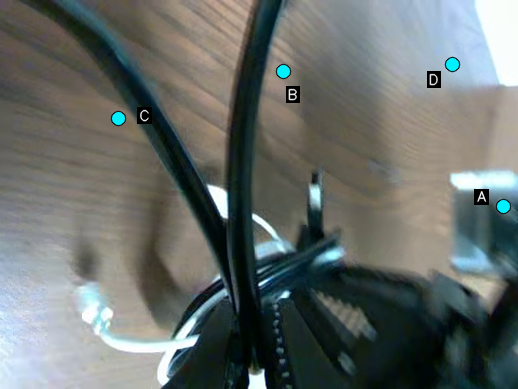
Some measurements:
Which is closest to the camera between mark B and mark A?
That would be mark A.

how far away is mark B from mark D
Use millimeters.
386 mm

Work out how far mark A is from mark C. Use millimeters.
Around 161 mm, point to point.

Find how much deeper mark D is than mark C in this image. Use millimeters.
Around 343 mm deeper.

